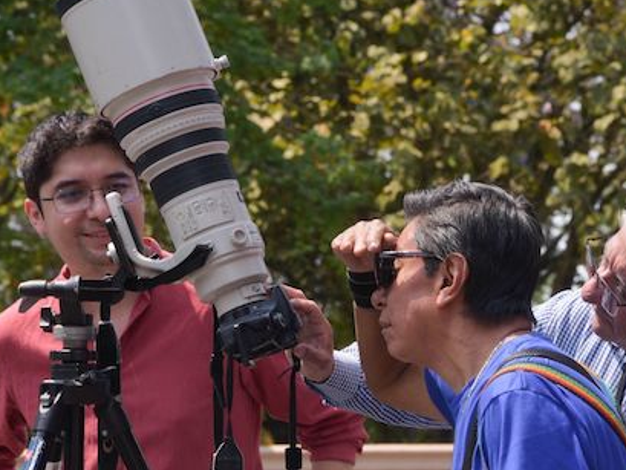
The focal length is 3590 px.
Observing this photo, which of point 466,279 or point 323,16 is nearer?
point 466,279

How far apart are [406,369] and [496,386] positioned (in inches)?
73.8

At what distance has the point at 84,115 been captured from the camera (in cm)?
760

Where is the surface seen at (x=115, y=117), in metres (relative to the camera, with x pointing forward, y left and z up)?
(6.56, 0.36, 0.22)

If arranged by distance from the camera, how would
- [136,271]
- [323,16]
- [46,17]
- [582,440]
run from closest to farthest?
[582,440]
[136,271]
[46,17]
[323,16]

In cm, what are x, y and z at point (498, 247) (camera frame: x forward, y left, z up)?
(593, -31, -2)

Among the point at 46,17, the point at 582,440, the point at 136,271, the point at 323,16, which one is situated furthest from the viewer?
the point at 323,16

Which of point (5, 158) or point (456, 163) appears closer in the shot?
point (456, 163)

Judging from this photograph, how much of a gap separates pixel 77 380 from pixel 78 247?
0.84 meters

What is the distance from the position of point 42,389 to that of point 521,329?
1176 mm

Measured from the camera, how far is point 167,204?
21.4ft

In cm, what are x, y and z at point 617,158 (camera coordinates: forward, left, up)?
(2730, -232, 58)

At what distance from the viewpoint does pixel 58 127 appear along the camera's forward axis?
7.46 meters

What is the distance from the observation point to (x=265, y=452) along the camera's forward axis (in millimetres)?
21371

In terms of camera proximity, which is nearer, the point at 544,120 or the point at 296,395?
the point at 296,395

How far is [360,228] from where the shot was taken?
6.49m

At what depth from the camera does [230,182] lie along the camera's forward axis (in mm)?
6568

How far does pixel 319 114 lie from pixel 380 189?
123 cm

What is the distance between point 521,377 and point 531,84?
23175 millimetres

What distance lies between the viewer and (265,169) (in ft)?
86.1

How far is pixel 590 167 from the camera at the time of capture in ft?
91.6

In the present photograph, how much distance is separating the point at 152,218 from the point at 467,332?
71.3ft

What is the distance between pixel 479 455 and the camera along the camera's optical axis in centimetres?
535
